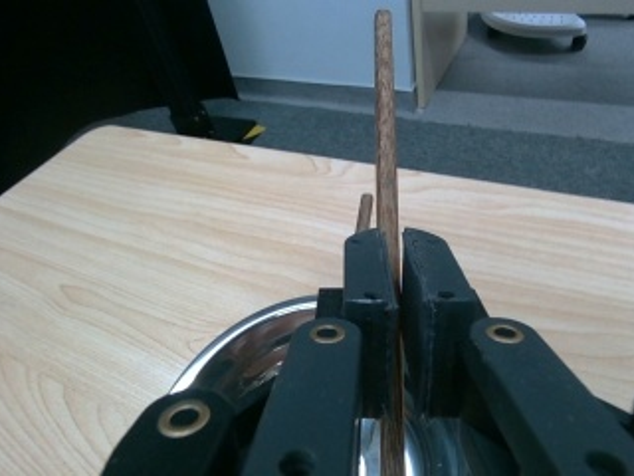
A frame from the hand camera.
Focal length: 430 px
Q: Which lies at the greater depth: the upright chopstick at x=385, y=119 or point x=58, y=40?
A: point x=58, y=40
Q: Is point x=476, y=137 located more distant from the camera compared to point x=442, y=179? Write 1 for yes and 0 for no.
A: 1
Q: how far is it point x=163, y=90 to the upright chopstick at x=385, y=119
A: 1.44 metres
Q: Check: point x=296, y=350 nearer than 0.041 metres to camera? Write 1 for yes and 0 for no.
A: 0
